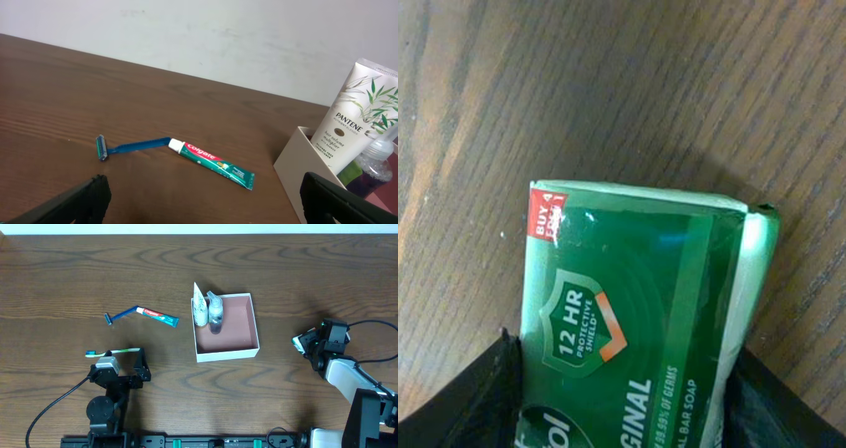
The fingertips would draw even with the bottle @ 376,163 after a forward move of 5.1 inches.
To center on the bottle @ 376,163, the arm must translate right.
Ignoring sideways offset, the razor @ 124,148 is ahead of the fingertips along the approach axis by 7.4 inches.
